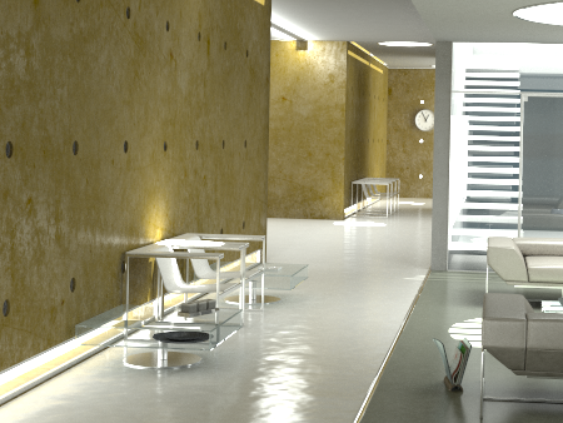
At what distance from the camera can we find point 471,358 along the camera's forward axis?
311 inches

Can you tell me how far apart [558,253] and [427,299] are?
4.57 feet

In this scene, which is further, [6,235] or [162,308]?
[162,308]

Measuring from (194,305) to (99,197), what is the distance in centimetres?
102

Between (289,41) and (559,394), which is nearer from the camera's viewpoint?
(559,394)

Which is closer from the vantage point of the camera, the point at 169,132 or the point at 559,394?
the point at 559,394

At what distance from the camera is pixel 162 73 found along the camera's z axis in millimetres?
9222

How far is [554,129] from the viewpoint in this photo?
12.6 m

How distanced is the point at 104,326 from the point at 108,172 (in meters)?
1.22

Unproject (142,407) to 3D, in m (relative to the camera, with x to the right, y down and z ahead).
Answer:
(-0.79, 1.11, 6.49)

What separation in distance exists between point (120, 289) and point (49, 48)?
7.19 feet

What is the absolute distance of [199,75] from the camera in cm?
1036

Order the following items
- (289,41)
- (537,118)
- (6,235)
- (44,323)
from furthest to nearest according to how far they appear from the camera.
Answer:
(289,41) > (537,118) > (44,323) > (6,235)

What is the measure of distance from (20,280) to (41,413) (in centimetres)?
81

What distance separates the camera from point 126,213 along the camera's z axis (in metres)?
8.51

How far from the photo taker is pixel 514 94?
41.8 feet

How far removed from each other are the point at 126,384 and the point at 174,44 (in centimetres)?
352

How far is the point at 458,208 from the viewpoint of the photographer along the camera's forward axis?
12.9 m

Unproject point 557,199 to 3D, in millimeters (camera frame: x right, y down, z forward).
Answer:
(3200, -133, 12680)

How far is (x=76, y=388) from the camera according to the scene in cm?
696

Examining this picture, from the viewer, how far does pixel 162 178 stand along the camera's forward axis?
9.34 m

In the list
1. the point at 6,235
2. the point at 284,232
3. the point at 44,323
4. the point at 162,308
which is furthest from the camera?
the point at 284,232

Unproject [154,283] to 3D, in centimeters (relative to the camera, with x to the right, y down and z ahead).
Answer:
(-103, 58, 925)
